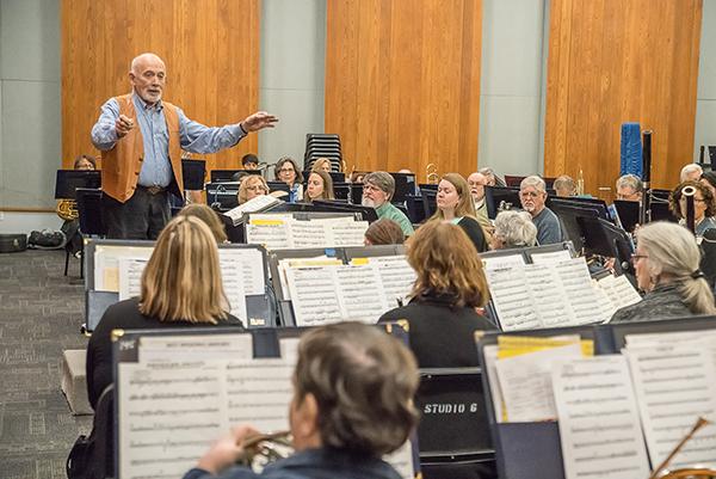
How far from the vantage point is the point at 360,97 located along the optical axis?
1577cm

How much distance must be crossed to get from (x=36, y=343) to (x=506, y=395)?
6052mm

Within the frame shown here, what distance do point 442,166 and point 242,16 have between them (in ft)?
11.8

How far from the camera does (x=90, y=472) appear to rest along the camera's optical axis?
375cm

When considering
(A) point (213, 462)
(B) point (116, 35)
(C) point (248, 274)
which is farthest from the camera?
(B) point (116, 35)

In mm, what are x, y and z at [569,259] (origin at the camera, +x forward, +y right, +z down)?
(5141, 1003, 96)

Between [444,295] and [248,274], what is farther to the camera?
[248,274]

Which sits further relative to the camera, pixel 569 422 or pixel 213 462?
pixel 569 422

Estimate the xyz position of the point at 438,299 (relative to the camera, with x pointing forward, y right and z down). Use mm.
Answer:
(3904, 290, 215)

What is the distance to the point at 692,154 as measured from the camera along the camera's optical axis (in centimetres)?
1650

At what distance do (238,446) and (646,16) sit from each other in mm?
15172

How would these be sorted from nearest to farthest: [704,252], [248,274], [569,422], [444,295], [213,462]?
1. [213,462]
2. [569,422]
3. [444,295]
4. [248,274]
5. [704,252]

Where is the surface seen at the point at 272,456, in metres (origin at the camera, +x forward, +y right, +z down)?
(2.30, -0.18, 0.46)

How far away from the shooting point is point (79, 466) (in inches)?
150

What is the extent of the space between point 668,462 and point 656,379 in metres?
0.23

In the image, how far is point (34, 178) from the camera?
14852 mm

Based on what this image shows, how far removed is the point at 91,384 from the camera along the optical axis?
366 centimetres

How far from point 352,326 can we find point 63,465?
11.8 feet

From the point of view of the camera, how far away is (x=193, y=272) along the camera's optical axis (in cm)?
345

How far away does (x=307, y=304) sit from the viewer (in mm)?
4574

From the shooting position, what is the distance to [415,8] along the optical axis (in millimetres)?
15742

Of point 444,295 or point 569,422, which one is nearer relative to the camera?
point 569,422

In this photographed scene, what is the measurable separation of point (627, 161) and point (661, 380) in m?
13.1
